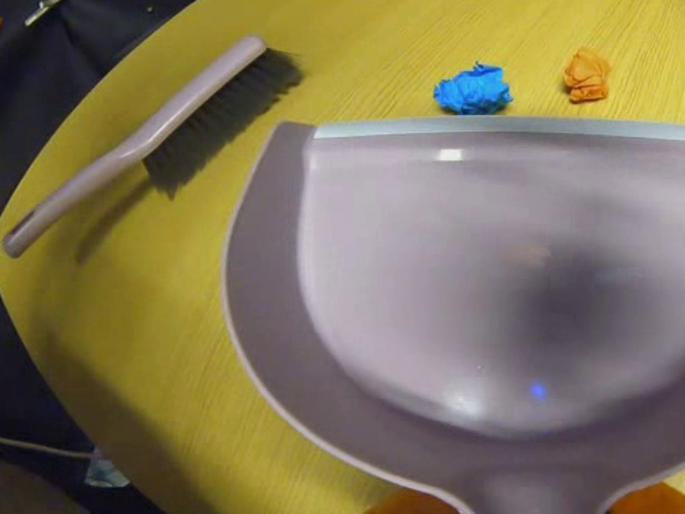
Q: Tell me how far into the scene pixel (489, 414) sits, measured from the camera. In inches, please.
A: Depth: 5.7 inches.
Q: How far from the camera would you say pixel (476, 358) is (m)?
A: Roughly 0.157 meters.
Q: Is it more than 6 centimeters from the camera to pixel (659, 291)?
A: yes
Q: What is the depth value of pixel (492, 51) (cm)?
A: That's 25.1 centimeters.
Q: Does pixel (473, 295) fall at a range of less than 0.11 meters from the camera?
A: no
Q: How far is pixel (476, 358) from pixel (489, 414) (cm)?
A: About 2.5 centimeters apart.
